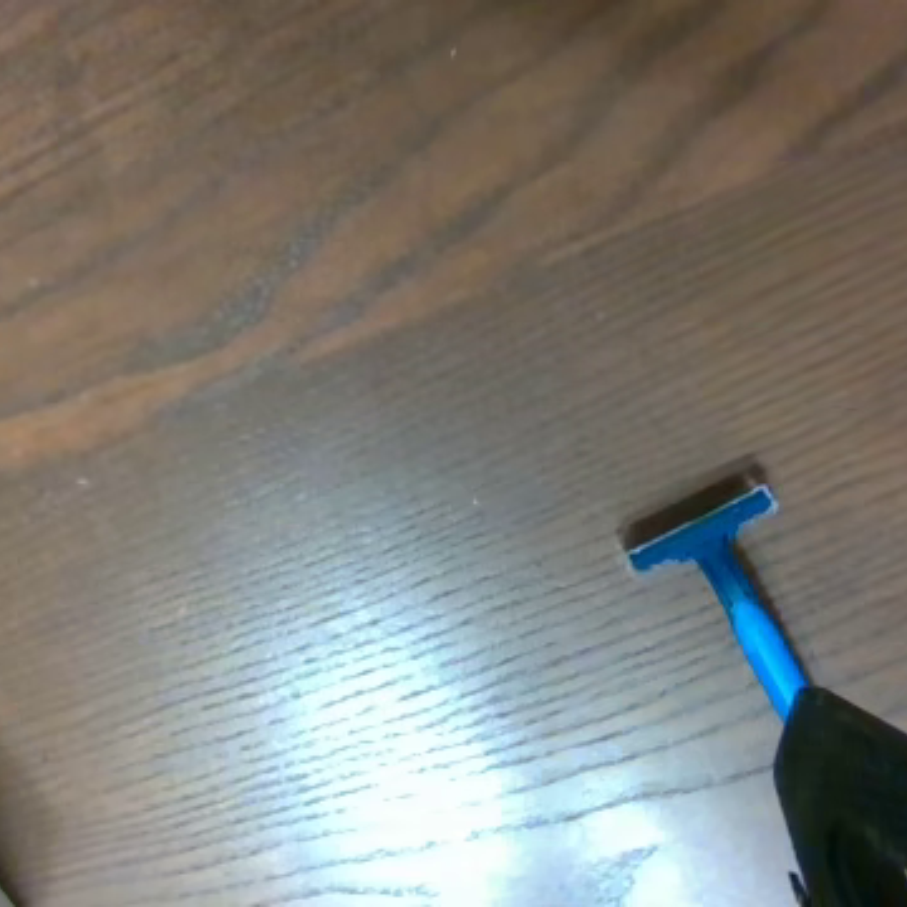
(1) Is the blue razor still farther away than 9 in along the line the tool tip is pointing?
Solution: No
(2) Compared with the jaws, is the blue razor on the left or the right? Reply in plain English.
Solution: It's right for the blue razor.
